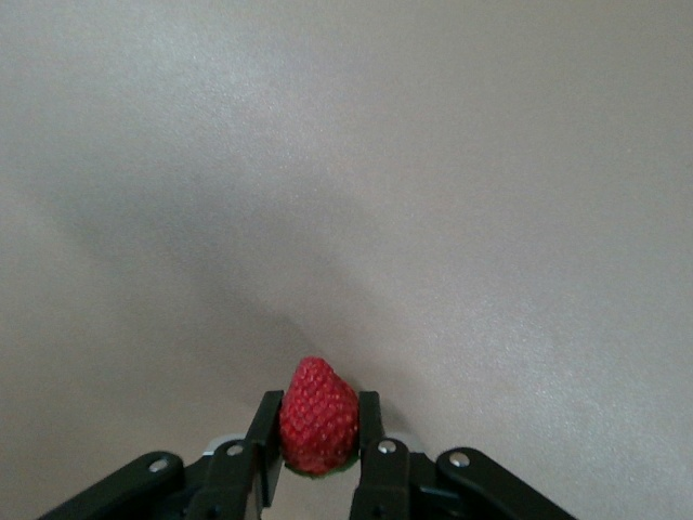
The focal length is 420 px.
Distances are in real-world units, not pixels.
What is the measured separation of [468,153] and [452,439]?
0.117 metres

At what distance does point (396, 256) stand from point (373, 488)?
98mm

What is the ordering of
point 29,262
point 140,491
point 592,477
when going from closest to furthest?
point 140,491 → point 592,477 → point 29,262

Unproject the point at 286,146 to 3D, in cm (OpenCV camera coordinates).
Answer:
(-2.7, -4.9, 18.0)

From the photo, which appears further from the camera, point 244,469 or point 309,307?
point 309,307

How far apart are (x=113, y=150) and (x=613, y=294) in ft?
0.726

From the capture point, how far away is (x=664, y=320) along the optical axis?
0.540 ft

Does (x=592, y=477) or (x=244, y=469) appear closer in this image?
(x=244, y=469)

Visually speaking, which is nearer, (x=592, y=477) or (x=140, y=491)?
(x=140, y=491)

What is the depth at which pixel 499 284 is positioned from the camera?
0.558 ft

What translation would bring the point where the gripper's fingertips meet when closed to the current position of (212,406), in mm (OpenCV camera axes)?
(-47, 1, 12)

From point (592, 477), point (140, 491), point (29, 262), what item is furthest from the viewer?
point (29, 262)

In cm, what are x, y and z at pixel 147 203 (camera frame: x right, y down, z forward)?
(-8.8, -2.6, 18.3)

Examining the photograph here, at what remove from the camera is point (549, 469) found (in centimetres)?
16.5

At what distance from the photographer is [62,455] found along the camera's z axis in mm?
179

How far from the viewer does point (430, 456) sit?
16.8 cm

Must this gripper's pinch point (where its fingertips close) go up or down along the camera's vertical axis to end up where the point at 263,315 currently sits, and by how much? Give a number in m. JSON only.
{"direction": "up", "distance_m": 0.037}

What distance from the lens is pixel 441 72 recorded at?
0.177m

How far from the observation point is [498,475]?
0.336 feet

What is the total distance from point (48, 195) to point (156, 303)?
0.071m

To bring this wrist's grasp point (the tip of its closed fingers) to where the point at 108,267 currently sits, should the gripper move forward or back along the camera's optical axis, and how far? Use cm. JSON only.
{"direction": "forward", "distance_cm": 1.9}

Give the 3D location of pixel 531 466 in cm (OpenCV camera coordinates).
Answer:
(7.3, 8.2, 16.6)

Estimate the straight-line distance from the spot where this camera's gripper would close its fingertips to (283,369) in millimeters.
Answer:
25

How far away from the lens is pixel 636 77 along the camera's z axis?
0.170 meters

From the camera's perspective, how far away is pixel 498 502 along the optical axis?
0.304ft

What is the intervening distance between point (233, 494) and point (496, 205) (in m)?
0.139

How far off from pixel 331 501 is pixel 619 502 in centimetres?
11.3
